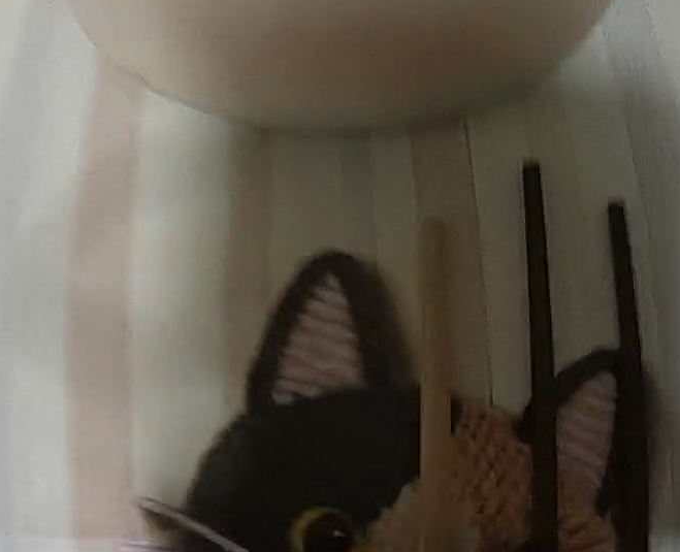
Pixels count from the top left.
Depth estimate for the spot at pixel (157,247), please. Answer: Looks like 5.5 in.
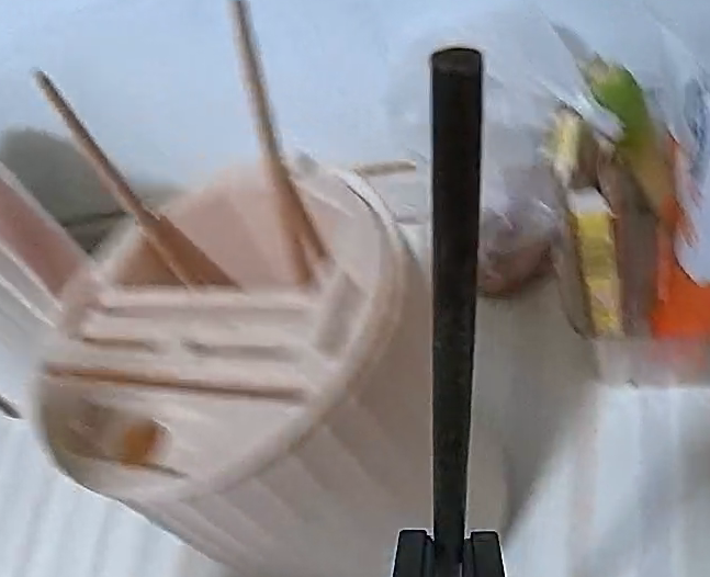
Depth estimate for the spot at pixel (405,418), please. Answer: Looks like 9.1 in.
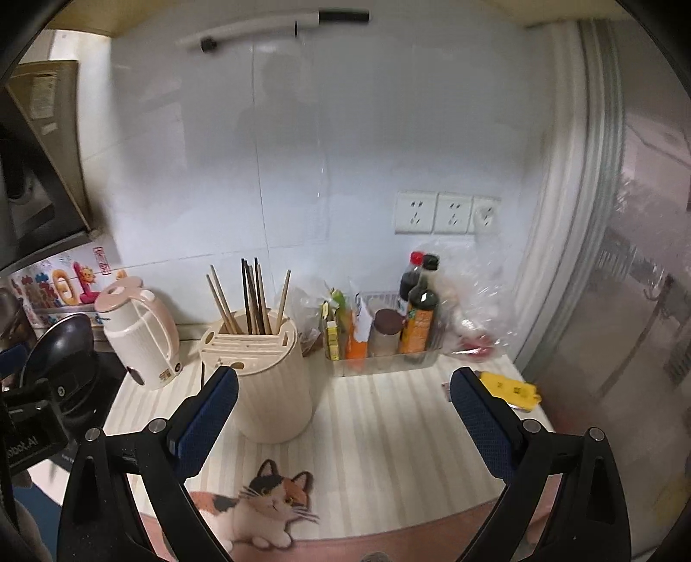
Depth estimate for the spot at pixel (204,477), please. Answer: Looks like 13.8 in.
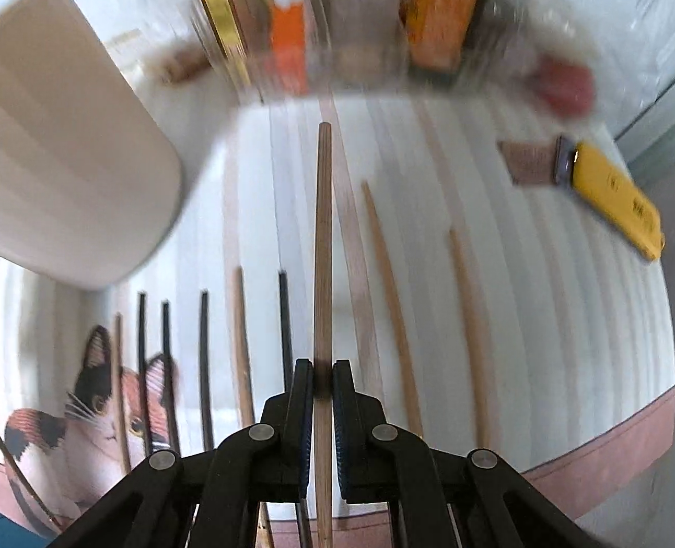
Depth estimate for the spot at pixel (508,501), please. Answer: Looks like 2.0 in.
